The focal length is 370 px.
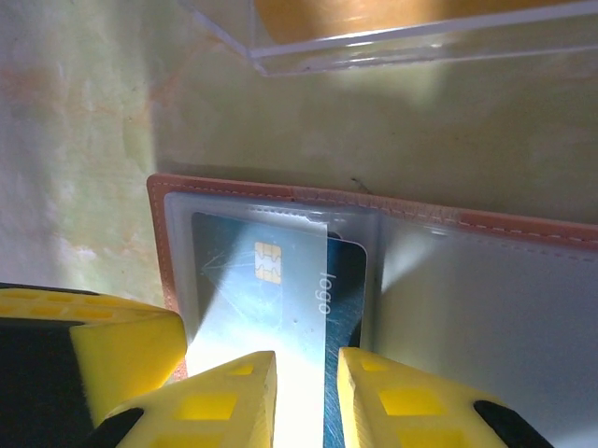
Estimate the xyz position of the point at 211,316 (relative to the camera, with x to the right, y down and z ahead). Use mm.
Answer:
(-30, 31, 120)

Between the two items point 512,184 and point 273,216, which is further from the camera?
point 273,216

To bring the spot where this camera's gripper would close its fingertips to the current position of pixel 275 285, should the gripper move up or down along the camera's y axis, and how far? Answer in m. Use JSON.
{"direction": "up", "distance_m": 0.020}

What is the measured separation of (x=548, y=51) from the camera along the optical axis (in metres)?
0.064

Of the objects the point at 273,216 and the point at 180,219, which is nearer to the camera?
the point at 273,216

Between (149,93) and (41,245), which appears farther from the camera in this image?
(41,245)

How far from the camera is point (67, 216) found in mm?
177

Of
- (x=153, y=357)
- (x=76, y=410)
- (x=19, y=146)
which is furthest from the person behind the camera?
(x=19, y=146)

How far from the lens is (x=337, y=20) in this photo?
81 mm

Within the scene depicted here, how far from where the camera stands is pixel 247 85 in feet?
0.331

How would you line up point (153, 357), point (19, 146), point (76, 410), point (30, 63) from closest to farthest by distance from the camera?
point (76, 410), point (153, 357), point (30, 63), point (19, 146)

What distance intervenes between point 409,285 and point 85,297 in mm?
111

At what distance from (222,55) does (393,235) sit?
0.227 feet

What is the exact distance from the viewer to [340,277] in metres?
0.089

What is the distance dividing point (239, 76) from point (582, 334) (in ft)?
0.333

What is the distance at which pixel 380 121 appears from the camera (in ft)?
0.275

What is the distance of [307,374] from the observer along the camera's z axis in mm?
104

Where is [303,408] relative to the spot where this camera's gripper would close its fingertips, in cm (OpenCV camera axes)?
(-0.1, 1.9, 1.6)

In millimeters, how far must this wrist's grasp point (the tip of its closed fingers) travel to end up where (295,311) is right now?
15

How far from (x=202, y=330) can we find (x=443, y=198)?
0.090 metres

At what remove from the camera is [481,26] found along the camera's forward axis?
0.222 ft

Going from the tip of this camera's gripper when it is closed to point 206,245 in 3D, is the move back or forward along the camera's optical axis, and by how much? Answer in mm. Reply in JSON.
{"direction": "forward", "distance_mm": 20}

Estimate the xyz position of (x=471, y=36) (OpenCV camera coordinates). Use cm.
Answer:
(3.3, -3.6, 6.9)

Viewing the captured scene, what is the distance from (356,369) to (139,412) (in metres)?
0.043

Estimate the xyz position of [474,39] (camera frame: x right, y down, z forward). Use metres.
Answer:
(0.033, -0.036, 0.069)

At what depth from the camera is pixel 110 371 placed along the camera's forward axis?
0.098m

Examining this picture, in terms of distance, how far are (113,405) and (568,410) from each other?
11.1cm
